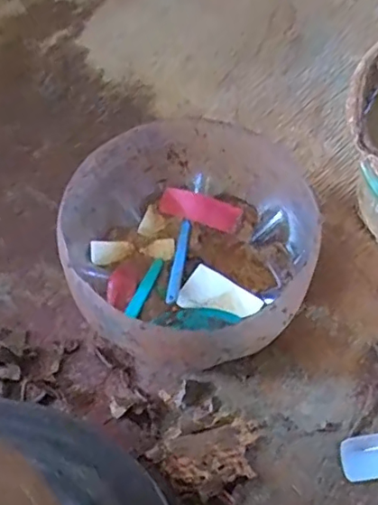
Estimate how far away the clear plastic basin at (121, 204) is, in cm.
58.9
